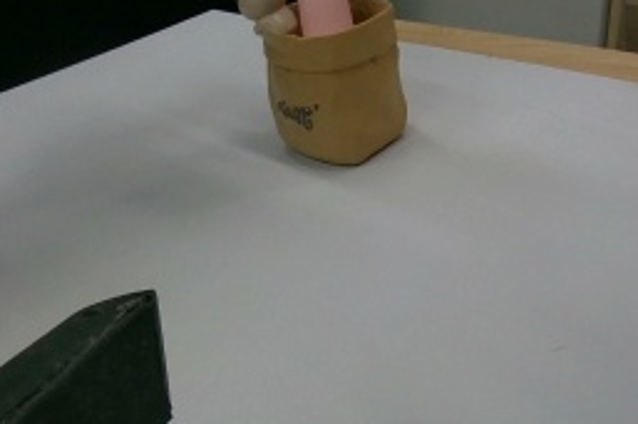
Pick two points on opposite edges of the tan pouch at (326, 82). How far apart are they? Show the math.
Actual size ≈ 7.5 cm
Endpoints: (268, 91), (399, 73)
Size in pixels = √((399 - 268)² + (91 - 73)²) = 132 px
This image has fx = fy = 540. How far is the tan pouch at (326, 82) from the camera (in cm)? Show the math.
Depth = focal length × actual size / size in pixels = 540 × 7.5 / 132 = 30.7 cm
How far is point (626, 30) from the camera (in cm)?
138.5
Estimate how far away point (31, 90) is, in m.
0.526
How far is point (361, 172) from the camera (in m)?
0.313
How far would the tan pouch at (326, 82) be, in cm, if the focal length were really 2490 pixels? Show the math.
Depth = focal length × actual size / size in pixels = 2490 × 7.5 / 132 = 141.5 cm
